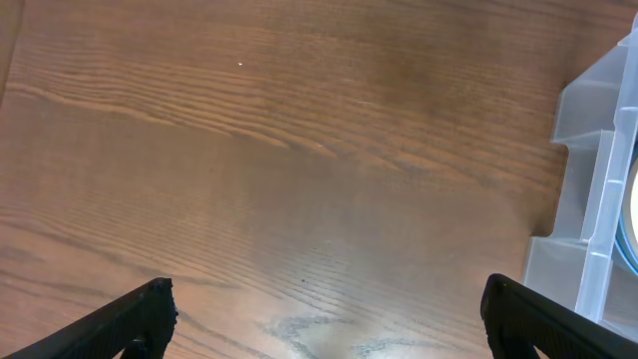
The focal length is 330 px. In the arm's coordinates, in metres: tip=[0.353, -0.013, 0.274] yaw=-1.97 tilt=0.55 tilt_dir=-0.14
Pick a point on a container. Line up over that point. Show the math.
Container: at (576, 273)
Spot straight below the gripper: (358, 227)
Error right in the image ~ 0.167 m
Error up in the image ~ -0.022 m
Image right, in the arm's axes = (cos(yaw), sin(yaw)) = (cos(-1.97), sin(-1.97)) = (-0.389, -0.921)
Image up, in the arm's axes = (-sin(yaw), cos(yaw)) = (0.921, -0.389)
Move = error right * image right + error up * image up = 0.167 * (-0.389, -0.921) + (-0.022) * (0.921, -0.389) = (-0.085, -0.145) m
Target = tip + move = (0.353, -0.013) + (-0.085, -0.145) = (0.268, -0.158) m
Distance to move = sqrt((-0.085)**2 + (-0.145)**2) = 0.168 m
Lined up already (within 0.02 m)? 0.168 >= 0.02, so no
